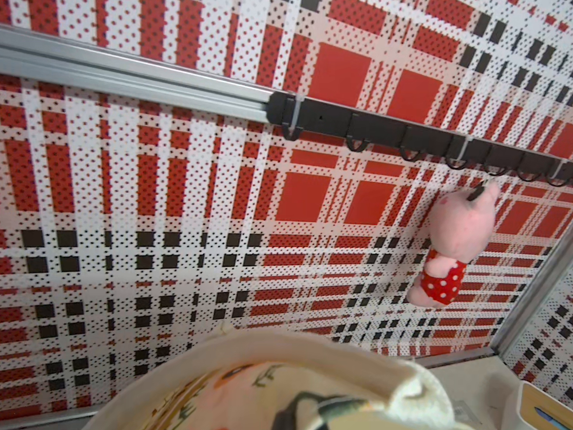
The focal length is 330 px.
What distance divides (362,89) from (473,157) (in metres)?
0.20

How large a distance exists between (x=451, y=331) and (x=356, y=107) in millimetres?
627

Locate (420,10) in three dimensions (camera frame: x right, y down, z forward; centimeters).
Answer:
(15.2, -21.3, 38.4)

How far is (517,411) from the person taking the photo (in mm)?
580

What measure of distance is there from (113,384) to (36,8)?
0.46 meters

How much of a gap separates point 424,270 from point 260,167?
316mm

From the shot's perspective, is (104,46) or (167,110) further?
(167,110)

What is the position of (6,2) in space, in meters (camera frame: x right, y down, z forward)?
(-0.213, -0.150, 0.270)

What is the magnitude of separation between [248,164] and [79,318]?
289mm

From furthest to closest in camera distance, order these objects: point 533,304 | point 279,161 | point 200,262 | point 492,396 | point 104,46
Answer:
point 533,304, point 492,396, point 200,262, point 279,161, point 104,46

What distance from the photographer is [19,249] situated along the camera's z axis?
0.36m

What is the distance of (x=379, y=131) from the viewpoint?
0.40m

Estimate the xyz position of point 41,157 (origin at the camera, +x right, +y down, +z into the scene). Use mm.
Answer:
(-234, -50, 327)

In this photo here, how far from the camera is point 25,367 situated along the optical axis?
1.416ft

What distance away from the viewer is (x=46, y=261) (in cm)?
37.7

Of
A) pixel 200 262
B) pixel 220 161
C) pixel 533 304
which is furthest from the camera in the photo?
pixel 533 304

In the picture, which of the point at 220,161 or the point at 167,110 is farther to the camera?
the point at 220,161

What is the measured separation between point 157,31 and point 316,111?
0.16 meters

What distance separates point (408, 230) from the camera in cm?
57.0

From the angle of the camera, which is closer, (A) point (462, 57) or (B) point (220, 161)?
(B) point (220, 161)

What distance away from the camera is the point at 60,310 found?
41.1cm

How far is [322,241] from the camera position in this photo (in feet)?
1.68

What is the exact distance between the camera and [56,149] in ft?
1.08
